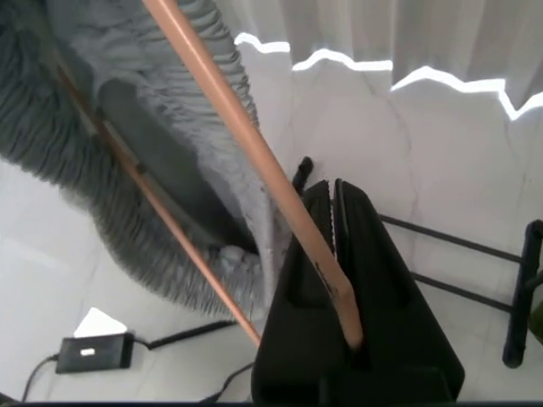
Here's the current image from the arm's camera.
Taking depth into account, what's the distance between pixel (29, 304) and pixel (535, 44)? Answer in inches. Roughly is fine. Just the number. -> 72
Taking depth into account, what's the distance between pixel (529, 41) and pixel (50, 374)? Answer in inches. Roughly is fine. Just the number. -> 70
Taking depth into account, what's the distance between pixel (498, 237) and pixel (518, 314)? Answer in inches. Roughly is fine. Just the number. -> 9
